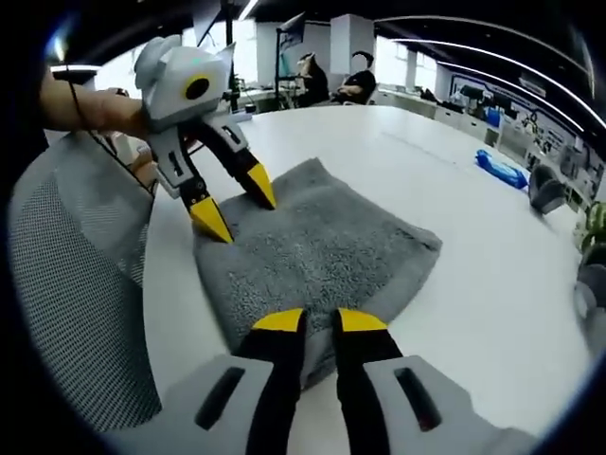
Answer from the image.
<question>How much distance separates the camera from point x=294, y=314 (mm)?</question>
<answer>around 103 mm</answer>
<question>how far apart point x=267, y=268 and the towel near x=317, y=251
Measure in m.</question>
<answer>around 0.042 m</answer>
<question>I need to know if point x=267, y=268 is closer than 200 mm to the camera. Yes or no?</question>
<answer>yes</answer>
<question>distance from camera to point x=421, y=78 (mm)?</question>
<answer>around 4294 mm</answer>
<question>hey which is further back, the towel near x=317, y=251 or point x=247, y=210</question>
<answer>point x=247, y=210</answer>
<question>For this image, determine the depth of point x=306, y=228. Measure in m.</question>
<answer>around 0.182 m</answer>
